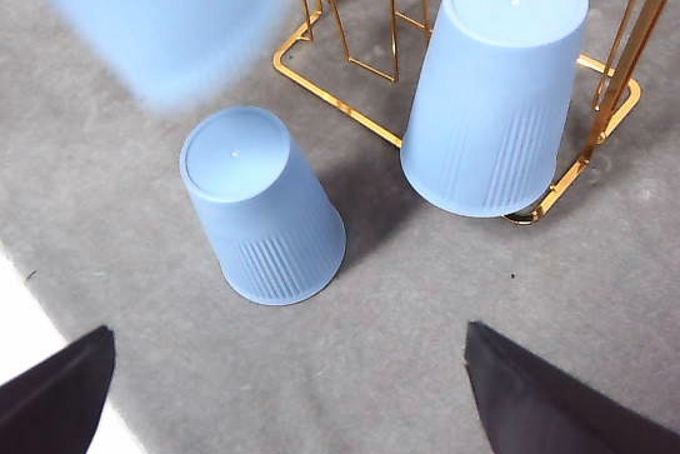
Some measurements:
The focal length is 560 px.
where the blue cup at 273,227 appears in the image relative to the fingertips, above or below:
above
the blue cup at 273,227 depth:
279 mm
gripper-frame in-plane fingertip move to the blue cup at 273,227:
9 mm left / 38 mm down
